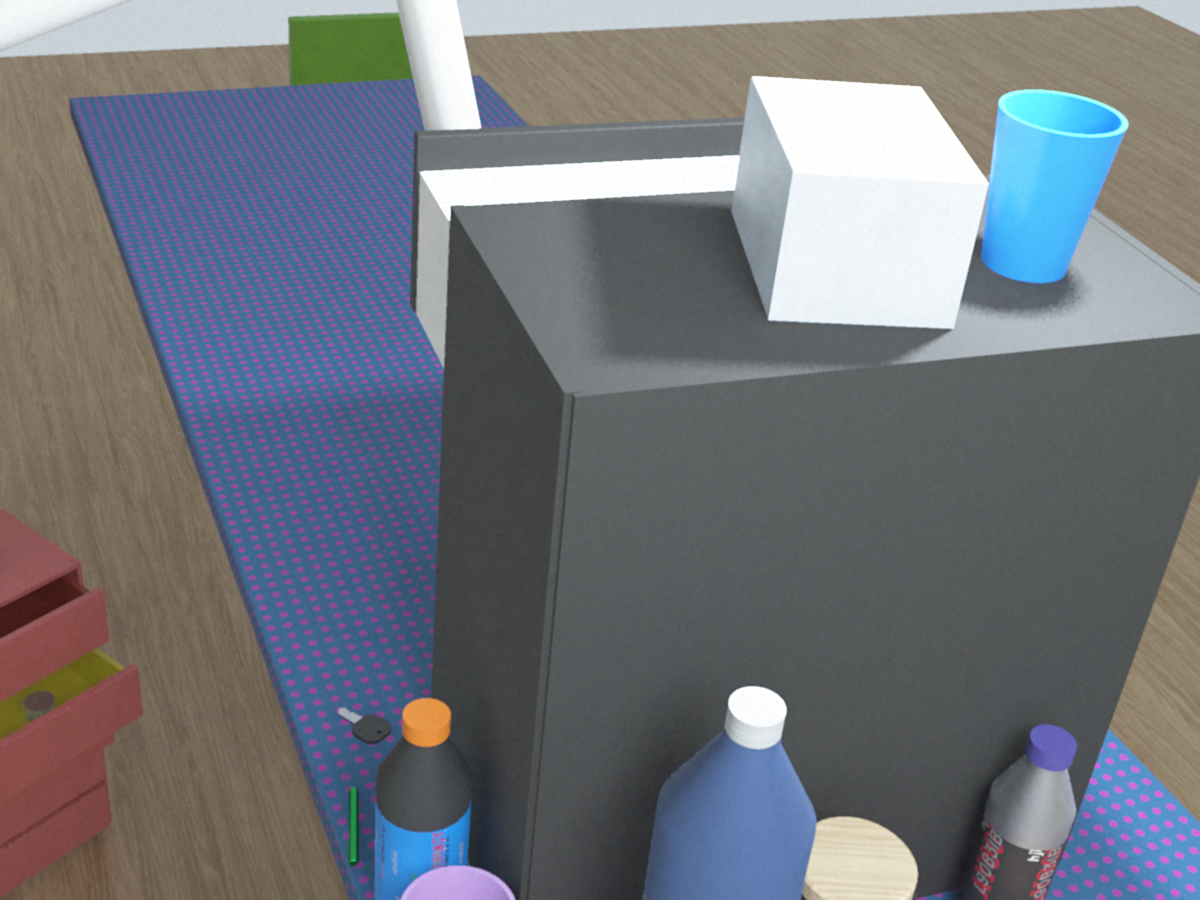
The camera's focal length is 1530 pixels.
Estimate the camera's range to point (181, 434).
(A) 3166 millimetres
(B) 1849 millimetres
A

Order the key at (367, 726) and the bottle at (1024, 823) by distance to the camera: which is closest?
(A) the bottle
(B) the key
A

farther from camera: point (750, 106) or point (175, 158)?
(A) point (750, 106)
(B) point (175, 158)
B

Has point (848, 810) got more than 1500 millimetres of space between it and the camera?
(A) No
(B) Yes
A

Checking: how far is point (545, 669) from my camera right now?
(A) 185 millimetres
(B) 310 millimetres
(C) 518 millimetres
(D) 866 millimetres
D

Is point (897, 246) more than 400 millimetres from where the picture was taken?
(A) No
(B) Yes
B

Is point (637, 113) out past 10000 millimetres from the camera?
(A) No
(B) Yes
A

